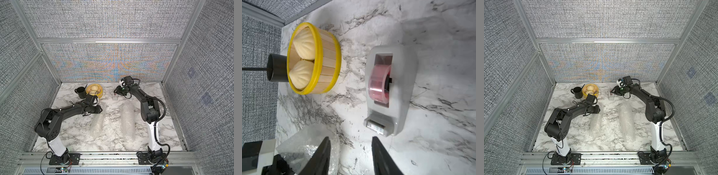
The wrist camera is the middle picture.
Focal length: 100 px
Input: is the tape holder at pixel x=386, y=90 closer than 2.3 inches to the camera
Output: no
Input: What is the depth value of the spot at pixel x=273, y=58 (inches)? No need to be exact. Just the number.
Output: 11
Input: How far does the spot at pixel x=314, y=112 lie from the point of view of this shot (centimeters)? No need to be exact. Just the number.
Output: 32
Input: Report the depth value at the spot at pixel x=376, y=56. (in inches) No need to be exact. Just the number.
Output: 6
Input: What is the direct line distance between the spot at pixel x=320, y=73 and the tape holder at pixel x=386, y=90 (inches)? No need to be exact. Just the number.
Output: 6
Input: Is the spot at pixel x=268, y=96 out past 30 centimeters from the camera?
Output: yes
